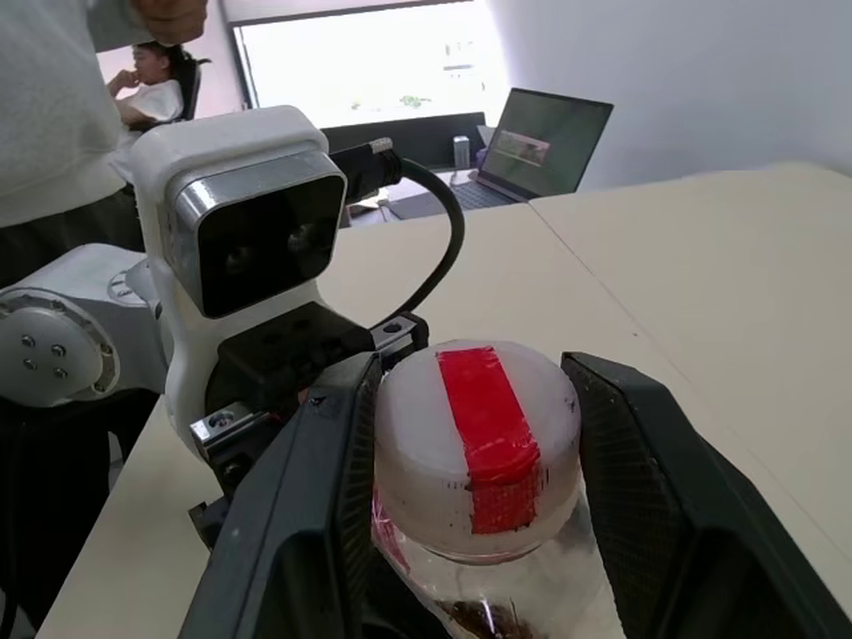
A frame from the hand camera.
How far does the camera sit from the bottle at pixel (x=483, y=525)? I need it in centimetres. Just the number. 8.3
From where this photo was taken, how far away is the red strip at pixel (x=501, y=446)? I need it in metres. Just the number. 0.082
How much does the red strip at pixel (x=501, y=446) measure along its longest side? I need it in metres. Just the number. 0.032
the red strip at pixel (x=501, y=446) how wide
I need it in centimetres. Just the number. 1.1
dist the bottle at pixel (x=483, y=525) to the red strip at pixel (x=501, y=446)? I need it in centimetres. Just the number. 1.3
